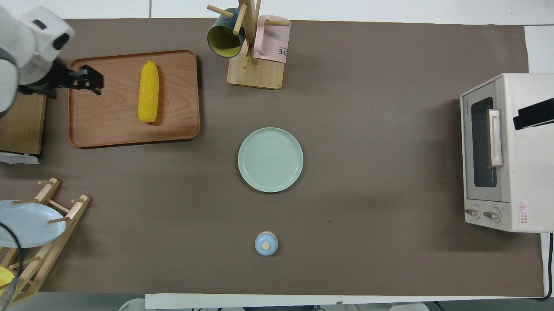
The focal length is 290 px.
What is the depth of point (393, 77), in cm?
87.8
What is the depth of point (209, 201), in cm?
84.1
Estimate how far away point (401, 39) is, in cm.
88.5
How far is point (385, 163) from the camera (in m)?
0.850
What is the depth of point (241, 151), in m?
0.845
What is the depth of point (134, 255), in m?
0.815
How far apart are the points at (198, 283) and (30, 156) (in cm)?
59.4
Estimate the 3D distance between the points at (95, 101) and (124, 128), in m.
0.119
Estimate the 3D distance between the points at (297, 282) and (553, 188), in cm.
64.1
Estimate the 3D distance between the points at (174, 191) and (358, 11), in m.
0.765
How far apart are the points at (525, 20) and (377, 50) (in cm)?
45.7
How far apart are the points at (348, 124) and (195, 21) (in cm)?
55.1
